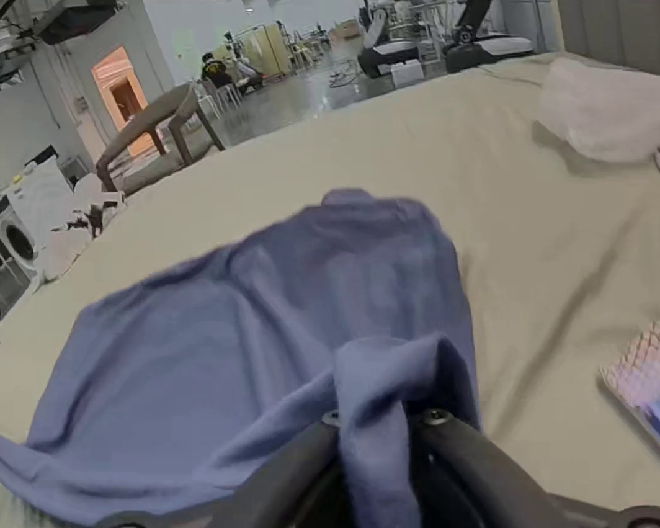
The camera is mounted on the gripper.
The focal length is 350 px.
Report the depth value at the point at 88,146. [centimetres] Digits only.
623.4
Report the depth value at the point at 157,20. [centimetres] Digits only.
541.1
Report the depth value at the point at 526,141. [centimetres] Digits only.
46.3
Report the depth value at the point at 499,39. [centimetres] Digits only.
203.0
